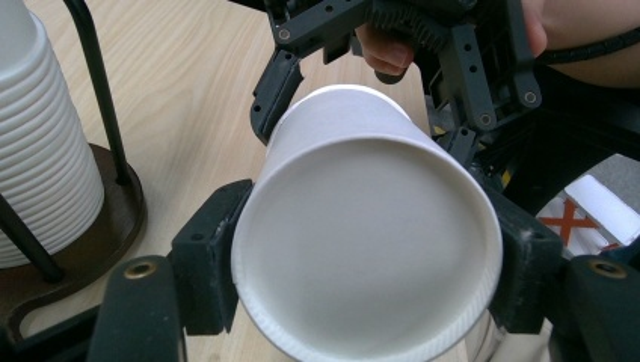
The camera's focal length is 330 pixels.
### Report the point-to-point distance between the surface at (166, 251) and the surface at (101, 141). In cm, please. A rough figure will do. Reply in plain English.
10 cm or so.

### Give the depth of the surface at (568, 202) relative to the camera. In cm, please. A rough figure will do. Reply in plain English.
The depth is 127 cm.

### How far from the camera would you say the surface at (584, 101) is (cm)? A rough figure will do. Reply in plain English.
Somewhere near 36 cm.

### How far away from the viewer does the surface at (101, 141) sit (cm)? A rough figure will do. Reply in plain English.
It's roughly 23 cm from the lens.

